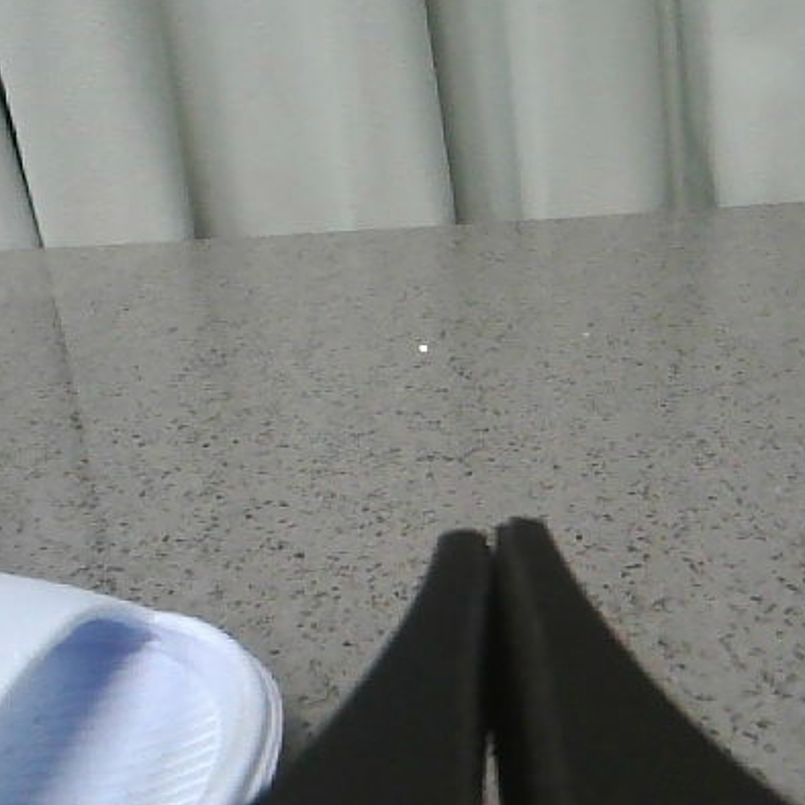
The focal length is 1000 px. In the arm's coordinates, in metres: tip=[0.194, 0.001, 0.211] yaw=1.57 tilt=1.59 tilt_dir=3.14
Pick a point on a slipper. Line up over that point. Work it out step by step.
Slipper: at (13, 707)
Spot straight below the gripper: below the picture
Error right in the picture ~ -0.098 m
Error up in the picture ~ 0.061 m
Picture right, in the arm's axes = (cos(yaw), sin(yaw)) = (cos(1.57), sin(1.57)) = (0.001, 1.000)
Picture up, in the arm's axes = (-sin(yaw), cos(yaw)) = (-1.000, 0.001)
Move = error right * picture right + error up * picture up = -0.098 * (0.001, 1.000) + 0.061 * (-1.000, 0.001) = (-0.061, -0.098) m
Goal = tip + move = (0.194, 0.001) + (-0.061, -0.098) = (0.133, -0.097) m
Distance to move = sqrt((-0.061)**2 + (-0.098)**2) = 0.115 m
Lined up to begin with (within 0.02 m)? 0.115 >= 0.02, so no
